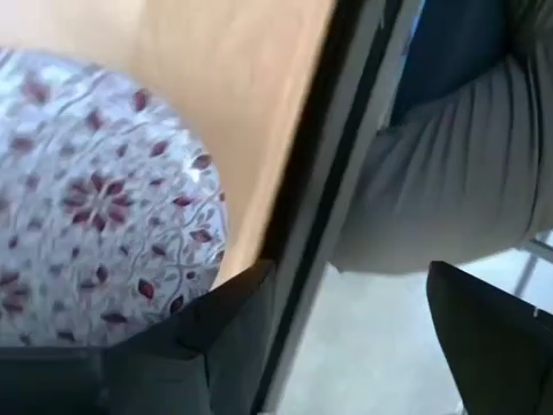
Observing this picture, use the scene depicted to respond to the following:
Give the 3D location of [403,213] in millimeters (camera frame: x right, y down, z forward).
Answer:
(151, 8, 428)

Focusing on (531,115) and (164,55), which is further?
(531,115)

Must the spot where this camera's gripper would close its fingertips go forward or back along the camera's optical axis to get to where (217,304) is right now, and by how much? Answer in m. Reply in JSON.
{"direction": "back", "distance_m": 0.031}

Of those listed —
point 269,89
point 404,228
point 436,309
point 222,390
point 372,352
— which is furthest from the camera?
point 372,352

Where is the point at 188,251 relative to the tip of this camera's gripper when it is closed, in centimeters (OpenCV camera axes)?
(-4.7, -0.7, 0.4)

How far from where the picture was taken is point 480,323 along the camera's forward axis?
7.2 centimetres

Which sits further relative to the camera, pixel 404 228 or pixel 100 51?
pixel 404 228

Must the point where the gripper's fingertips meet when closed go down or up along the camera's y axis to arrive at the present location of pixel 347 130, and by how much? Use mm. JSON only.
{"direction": "up", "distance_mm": 48}

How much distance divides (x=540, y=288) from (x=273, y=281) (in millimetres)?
1676

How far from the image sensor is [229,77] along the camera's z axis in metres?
0.116

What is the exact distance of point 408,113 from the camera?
47.7cm

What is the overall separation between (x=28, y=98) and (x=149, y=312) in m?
0.065

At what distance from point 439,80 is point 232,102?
1.515 feet

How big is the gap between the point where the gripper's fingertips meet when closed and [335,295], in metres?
1.202

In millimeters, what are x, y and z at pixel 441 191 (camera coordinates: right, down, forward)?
(200, -19, 432)

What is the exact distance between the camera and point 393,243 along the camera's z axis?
1.443ft

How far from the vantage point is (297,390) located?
4.317 ft

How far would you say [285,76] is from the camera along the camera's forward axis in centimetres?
12.3

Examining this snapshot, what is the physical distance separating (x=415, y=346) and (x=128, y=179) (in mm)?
1639

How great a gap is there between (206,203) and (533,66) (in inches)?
20.40

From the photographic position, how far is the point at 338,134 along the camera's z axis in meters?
0.135

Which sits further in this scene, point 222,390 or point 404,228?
point 404,228

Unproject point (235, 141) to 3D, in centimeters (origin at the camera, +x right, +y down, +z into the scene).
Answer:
(-1.3, -2.1, 12.2)

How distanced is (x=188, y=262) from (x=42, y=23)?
6.8cm

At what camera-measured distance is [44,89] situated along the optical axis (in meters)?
0.098

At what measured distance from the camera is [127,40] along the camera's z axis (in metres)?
0.101

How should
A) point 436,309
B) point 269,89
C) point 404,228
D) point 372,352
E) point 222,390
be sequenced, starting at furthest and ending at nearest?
1. point 372,352
2. point 404,228
3. point 269,89
4. point 436,309
5. point 222,390
